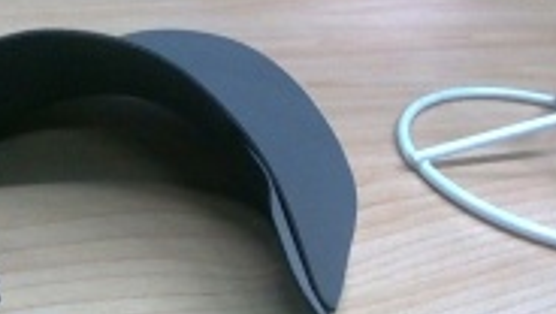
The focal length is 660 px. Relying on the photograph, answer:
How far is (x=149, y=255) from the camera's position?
0.215 meters

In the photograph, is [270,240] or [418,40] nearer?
[270,240]

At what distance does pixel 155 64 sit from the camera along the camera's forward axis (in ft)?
0.602

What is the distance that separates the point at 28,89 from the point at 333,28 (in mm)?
237

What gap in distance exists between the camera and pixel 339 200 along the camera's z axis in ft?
0.809

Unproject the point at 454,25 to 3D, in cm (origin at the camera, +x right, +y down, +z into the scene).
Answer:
(12.1, -9.1, 45.6)

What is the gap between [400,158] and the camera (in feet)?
0.949

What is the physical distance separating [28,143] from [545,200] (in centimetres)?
21.1

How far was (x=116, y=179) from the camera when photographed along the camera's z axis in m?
0.248

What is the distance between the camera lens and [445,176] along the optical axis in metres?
0.281

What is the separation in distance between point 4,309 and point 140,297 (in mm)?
40

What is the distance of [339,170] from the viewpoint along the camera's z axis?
0.265 metres

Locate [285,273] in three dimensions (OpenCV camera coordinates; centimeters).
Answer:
(0.2, 3.8, 21.7)

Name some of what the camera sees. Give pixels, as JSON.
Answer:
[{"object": "visor", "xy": [264, 131]}]

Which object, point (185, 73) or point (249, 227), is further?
point (249, 227)

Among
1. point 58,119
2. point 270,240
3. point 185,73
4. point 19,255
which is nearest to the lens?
point 185,73

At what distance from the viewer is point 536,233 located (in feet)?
0.809

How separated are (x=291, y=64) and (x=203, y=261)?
6.86 inches
